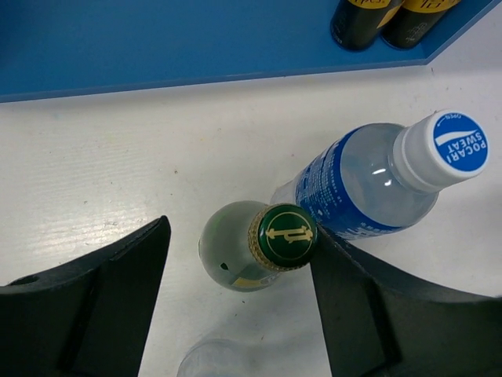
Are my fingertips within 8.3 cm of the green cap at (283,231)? yes
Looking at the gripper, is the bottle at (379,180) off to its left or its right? I'd say right.
